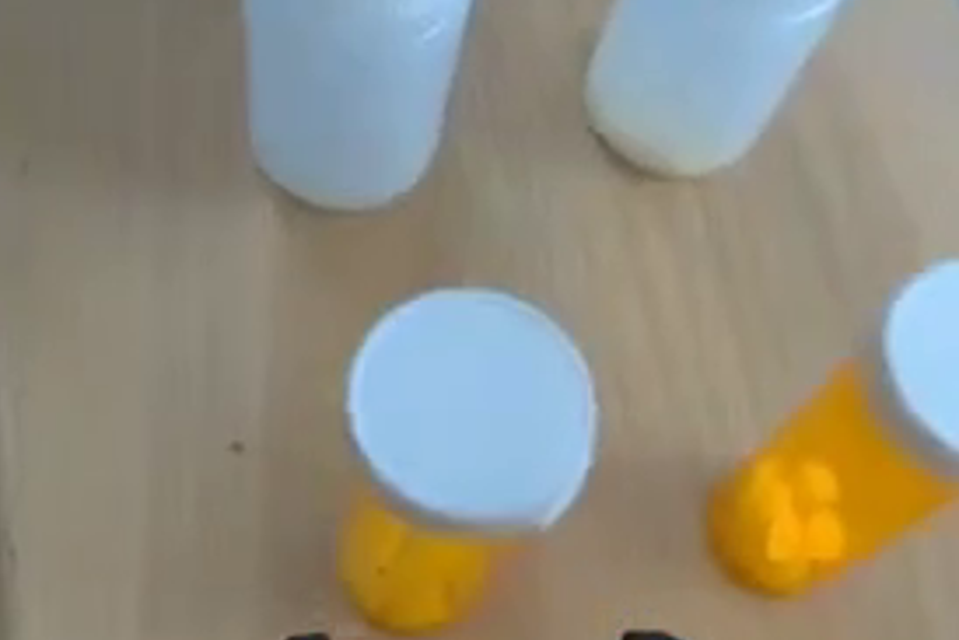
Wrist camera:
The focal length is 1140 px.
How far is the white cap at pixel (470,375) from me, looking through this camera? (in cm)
12.0 centimetres
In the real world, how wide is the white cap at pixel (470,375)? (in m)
0.026 metres
